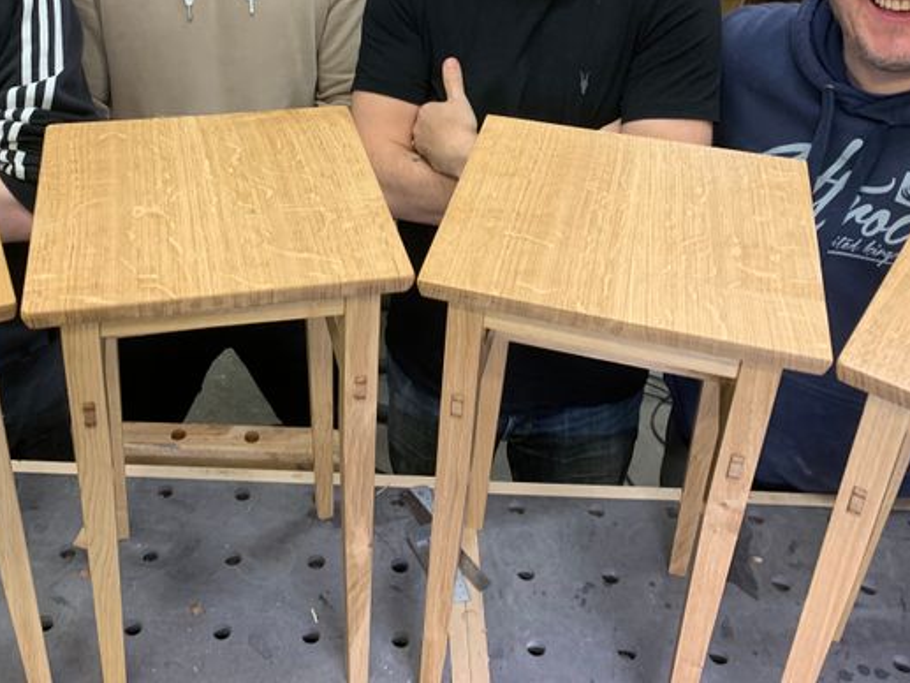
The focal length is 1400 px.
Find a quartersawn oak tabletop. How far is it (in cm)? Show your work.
Pixel: (638, 242)
Endpoints: (451, 203), (817, 277)
Size in the image = √((817 - 451)² + (277 - 203)²) = 373 px
Real size ≈ 32.6 cm
Distance from the camera = focal length × real size / size in the image = 1400 × 32.6 / 373 = 122.4 cm
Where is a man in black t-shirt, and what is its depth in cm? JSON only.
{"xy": [543, 64], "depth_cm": 151.4}
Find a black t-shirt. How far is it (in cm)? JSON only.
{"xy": [537, 74], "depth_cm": 151.8}
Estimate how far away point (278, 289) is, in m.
1.166
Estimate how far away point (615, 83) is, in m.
1.512
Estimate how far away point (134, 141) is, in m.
1.346
